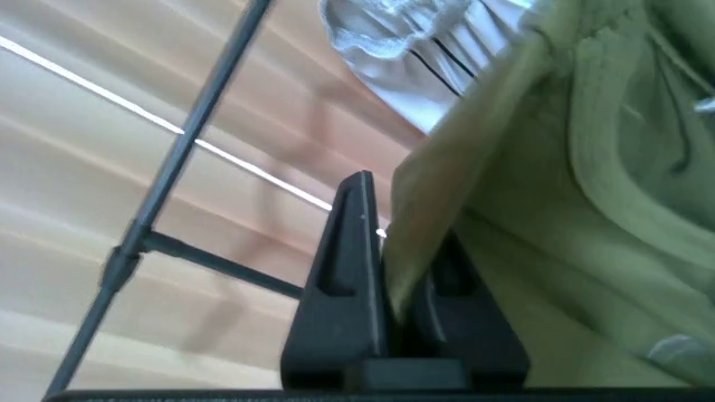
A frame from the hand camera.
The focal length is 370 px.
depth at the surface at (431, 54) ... 48.0 centimeters.
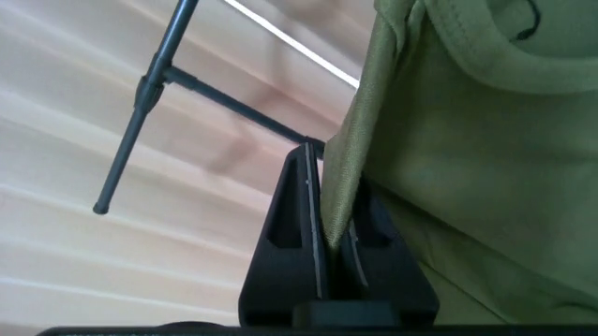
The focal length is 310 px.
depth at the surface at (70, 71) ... 62.7 centimeters.
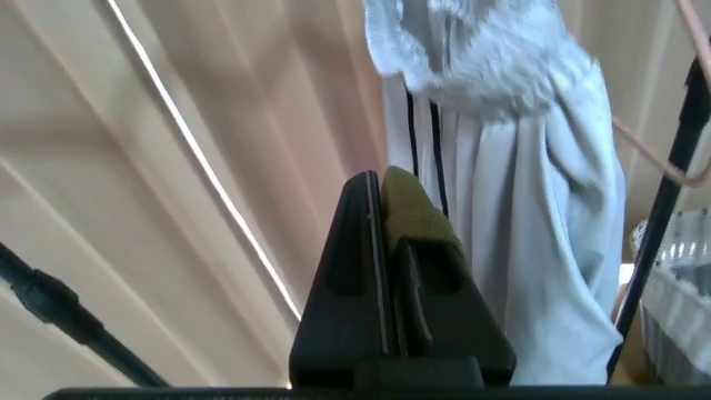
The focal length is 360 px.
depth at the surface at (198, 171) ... 55.8 centimeters.
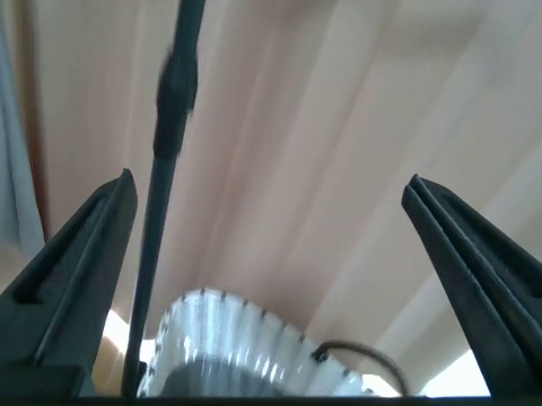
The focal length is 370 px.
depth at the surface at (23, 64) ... 53.1 centimeters.
